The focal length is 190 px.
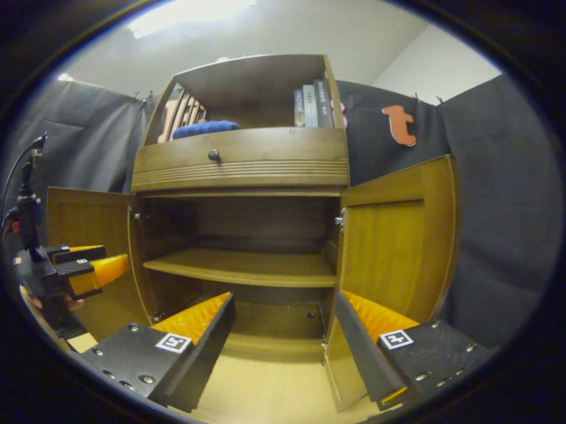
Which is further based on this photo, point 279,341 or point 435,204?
point 279,341

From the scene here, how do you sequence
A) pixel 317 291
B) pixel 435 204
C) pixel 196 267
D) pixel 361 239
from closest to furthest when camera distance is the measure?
1. pixel 435 204
2. pixel 361 239
3. pixel 196 267
4. pixel 317 291

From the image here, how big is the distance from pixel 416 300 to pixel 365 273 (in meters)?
0.139

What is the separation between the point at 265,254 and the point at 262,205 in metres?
0.248

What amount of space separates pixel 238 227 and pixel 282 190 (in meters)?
0.508

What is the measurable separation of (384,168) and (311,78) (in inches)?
22.61

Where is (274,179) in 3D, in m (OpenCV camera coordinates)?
(-0.017, -0.073, 0.372)

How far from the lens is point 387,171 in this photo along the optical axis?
79.2 centimetres

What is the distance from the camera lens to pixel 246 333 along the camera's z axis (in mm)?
502

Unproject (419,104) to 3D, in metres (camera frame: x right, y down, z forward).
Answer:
(0.896, -0.815, 0.803)

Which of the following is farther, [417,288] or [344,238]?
[344,238]

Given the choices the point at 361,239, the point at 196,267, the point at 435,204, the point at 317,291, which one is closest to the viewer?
the point at 435,204

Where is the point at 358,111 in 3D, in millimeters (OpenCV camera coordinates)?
(398, -614, 817)

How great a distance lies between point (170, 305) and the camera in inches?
20.57

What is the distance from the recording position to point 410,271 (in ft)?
0.470

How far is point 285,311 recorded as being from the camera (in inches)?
26.72

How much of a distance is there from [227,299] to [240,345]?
0.482 m

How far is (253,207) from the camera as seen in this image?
83.6 centimetres

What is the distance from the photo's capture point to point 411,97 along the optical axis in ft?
2.666

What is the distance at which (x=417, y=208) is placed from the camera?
5.59 inches

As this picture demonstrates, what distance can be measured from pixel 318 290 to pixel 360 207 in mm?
611

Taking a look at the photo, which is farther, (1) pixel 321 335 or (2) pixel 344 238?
(1) pixel 321 335

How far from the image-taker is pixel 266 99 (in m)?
0.785
